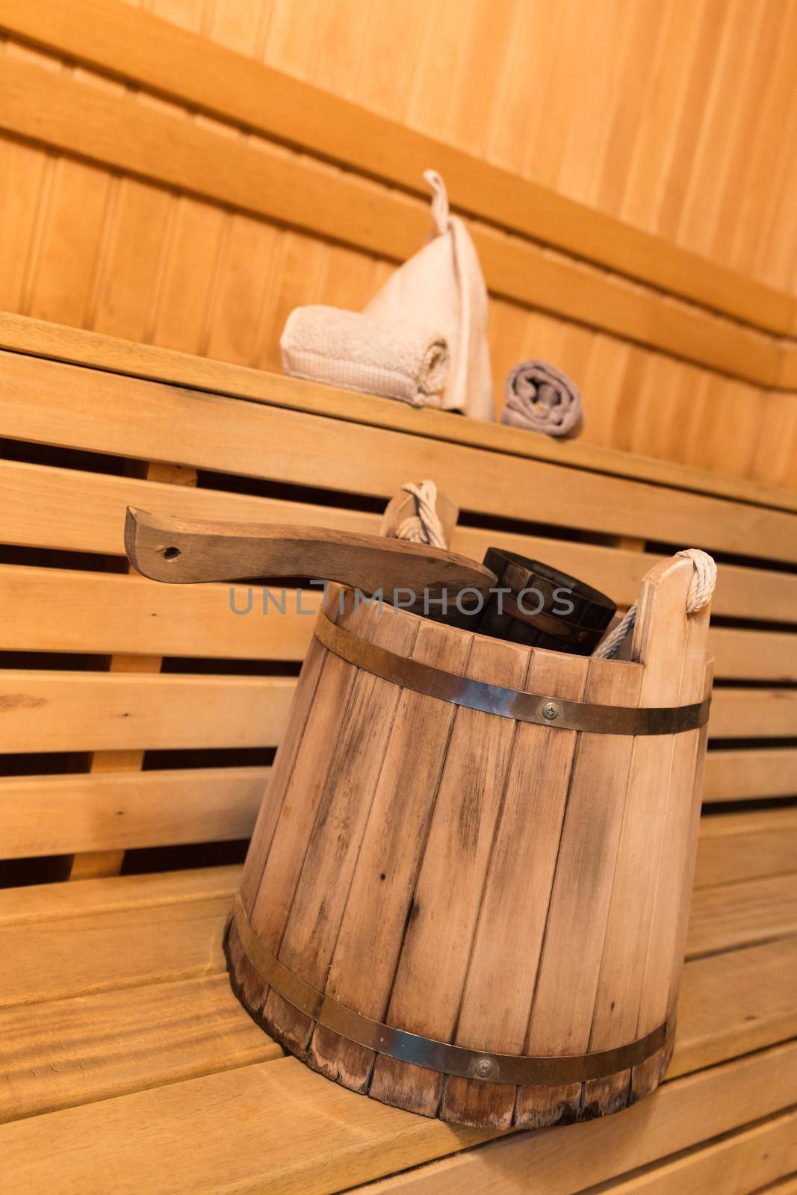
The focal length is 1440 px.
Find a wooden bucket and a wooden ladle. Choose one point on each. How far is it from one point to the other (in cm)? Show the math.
Wooden bucket: pixel (480, 866), depth: about 73.9 cm
Wooden ladle: pixel (296, 557), depth: about 75.3 cm
Difference in the image plane: about 18.5 cm
Depth difference = 75.3 - 73.9 = 1.4 cm
Straight-line distance = sqrt(difference in the image plane^2 + depth difference^2) = sqrt(18.5^2 + 1.4^2) = 18.6 cm
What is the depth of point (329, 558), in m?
0.768
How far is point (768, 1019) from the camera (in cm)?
94.3
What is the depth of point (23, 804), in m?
0.905
